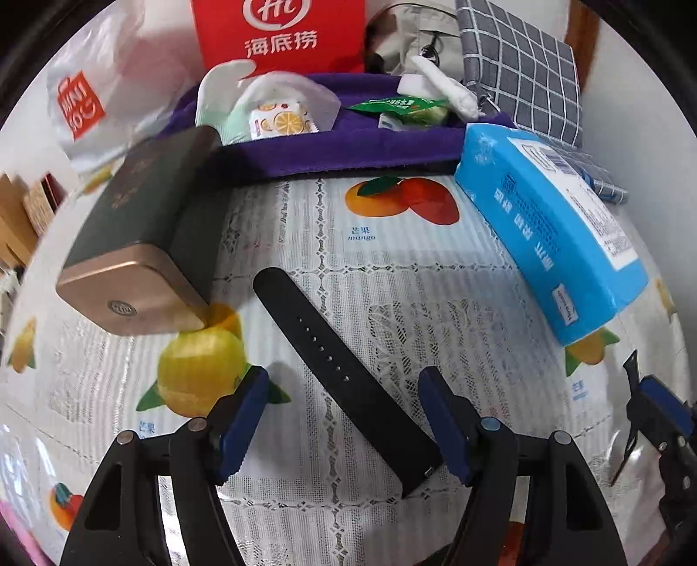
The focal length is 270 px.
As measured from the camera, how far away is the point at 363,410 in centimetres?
11.2

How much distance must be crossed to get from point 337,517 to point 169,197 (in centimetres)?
16.0

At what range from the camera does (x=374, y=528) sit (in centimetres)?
8.5

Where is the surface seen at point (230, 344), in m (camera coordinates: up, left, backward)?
(-0.022, 0.058, -0.127)

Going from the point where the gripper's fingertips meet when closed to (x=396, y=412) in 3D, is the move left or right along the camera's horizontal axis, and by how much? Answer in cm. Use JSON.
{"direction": "right", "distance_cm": 2.4}

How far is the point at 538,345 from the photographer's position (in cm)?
12.6

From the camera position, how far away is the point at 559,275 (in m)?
0.115

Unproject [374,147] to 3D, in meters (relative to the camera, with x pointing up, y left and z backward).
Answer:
(0.109, -0.021, -0.166)

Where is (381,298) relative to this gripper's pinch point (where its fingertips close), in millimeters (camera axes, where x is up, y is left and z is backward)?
(37, -20, -11)

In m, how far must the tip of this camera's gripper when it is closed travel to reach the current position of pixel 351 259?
0.064

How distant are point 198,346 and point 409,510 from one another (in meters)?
0.132

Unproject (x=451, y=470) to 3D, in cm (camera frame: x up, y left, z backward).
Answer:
(-5.3, -3.4, -6.7)

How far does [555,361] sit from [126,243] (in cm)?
22.6

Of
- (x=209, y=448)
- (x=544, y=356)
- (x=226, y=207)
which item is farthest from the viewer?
(x=226, y=207)

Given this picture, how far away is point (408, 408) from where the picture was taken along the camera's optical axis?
11.3cm

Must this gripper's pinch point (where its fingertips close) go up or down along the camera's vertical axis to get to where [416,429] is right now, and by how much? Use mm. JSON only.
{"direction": "down", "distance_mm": 22}

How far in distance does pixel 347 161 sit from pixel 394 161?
0.034 metres

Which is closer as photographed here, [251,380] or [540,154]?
[251,380]

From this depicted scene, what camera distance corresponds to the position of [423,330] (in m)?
0.132

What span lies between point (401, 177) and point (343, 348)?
0.472 ft

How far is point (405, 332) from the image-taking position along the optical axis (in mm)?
131

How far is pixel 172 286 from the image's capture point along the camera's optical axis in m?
0.095

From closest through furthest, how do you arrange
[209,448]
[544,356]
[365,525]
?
1. [209,448]
2. [365,525]
3. [544,356]

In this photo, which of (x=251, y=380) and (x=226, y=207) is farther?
(x=226, y=207)

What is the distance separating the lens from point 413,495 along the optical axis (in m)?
0.093

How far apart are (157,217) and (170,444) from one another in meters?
0.087

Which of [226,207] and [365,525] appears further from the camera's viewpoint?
[226,207]
